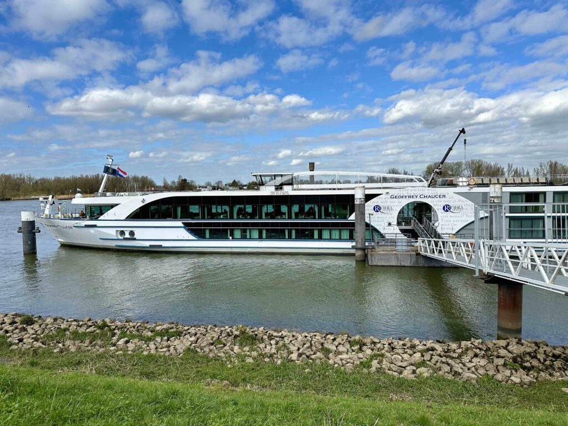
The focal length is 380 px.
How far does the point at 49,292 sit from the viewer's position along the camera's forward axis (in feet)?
61.9

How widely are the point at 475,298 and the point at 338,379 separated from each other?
1136 cm

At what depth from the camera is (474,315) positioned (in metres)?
14.7

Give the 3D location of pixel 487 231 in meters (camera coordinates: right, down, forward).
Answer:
(6.98, 0.62, 13.05)

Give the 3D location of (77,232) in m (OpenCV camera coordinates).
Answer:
(-16.94, 1.62, 31.33)

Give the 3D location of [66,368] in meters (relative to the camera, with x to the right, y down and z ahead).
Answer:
(-5.15, 3.66, 9.01)

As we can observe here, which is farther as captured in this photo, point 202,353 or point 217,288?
point 217,288

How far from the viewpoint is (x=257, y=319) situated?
14.5 metres

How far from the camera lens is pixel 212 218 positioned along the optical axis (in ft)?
97.5

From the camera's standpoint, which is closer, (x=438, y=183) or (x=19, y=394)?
(x=19, y=394)

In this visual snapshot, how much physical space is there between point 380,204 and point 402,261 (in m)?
5.28

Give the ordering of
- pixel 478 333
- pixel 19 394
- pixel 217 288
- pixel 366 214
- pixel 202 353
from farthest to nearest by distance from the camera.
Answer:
pixel 366 214, pixel 217 288, pixel 478 333, pixel 202 353, pixel 19 394

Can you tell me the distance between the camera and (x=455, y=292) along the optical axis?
18078mm

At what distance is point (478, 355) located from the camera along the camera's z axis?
9.80 m

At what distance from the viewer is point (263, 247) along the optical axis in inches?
1147

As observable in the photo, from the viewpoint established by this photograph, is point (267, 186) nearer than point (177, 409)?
No

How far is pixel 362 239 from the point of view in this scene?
25.5m

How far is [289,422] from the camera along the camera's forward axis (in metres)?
5.40

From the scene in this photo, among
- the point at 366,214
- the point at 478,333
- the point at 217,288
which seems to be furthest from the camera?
the point at 366,214

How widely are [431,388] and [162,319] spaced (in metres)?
10.3

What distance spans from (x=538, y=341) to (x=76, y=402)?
1168cm

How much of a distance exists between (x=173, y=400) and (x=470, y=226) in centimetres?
2509

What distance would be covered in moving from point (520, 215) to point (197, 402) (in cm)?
2583
